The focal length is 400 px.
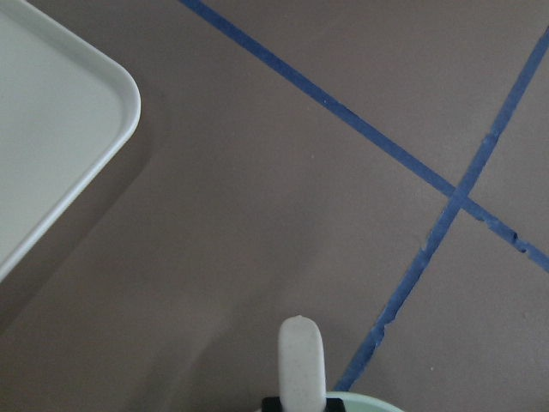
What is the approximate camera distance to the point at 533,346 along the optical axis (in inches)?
10.45

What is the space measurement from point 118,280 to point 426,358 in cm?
19.5

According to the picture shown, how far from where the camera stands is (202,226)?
24.5cm

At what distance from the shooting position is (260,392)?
23.1cm

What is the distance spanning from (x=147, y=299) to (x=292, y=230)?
0.097 m

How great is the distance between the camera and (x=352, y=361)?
0.800ft

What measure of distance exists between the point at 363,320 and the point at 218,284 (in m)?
0.093

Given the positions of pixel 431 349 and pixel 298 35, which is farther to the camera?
pixel 298 35

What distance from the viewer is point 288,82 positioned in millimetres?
275

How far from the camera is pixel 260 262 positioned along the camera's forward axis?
247 millimetres

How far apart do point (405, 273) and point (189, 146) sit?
6.38 inches

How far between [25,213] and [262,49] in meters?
0.182

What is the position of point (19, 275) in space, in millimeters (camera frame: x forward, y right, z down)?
(223, -143, 37)

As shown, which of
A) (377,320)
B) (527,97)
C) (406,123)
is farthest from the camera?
(527,97)

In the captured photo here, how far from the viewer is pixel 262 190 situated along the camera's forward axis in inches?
10.08

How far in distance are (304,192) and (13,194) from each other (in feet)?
0.567

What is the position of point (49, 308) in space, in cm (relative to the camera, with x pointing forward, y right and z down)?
(22.2, -12.6, 5.6)

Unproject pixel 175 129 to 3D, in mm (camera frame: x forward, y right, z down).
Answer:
(255, -64, -51)

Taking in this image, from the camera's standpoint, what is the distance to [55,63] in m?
0.248

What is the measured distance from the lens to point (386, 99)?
285 mm

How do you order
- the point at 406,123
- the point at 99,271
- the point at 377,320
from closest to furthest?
the point at 99,271, the point at 377,320, the point at 406,123

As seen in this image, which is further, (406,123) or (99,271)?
(406,123)

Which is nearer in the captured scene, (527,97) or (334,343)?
(334,343)
